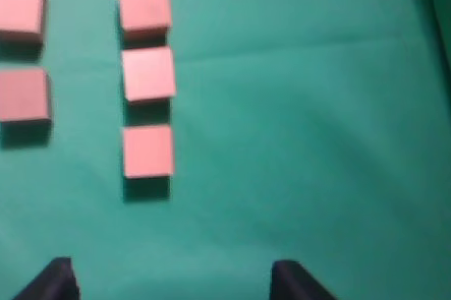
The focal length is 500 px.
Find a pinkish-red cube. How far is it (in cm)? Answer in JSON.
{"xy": [149, 71], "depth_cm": 30.7}
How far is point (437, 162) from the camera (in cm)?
34.7
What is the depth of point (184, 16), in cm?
33.7
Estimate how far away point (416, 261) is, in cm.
34.1
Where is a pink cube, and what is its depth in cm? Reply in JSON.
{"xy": [147, 143], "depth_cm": 30.1}
